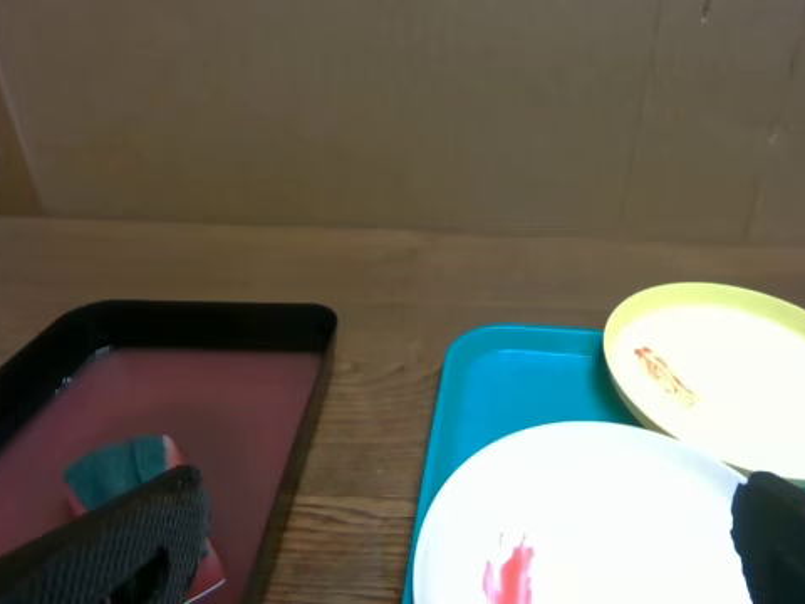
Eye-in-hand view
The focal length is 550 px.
For reaching the white plate at (581, 510), does the tray at (525, 374) go up or down in the picture?

down

If the robot picked up the white plate at (581, 510), would it need to carry it left or right to reach the yellow-green plate at (742, 376)?

right

Seen in the photo, is the tray at (525, 374) positioned left or right of the yellow-green plate at (742, 376)?

left

